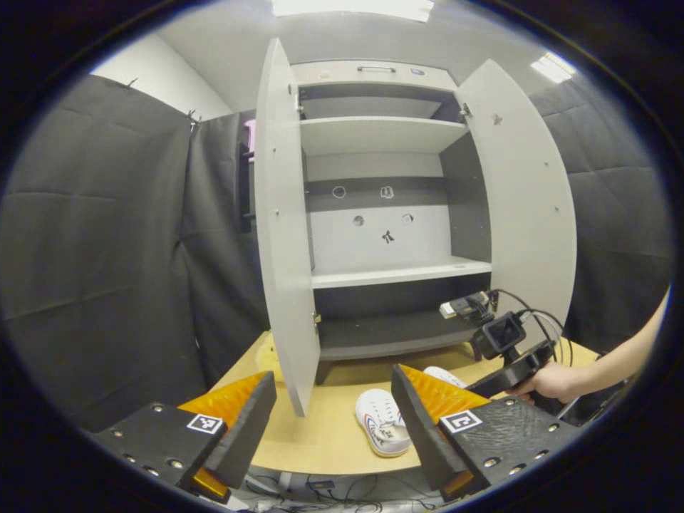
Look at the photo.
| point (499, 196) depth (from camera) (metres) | 0.46 |
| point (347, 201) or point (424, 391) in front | point (424, 391) |
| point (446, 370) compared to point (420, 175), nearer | point (446, 370) |
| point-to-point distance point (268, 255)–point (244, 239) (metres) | 0.83 |
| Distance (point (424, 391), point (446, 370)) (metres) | 0.58 |
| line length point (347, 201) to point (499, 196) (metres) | 0.51 |
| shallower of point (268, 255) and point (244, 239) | point (268, 255) |
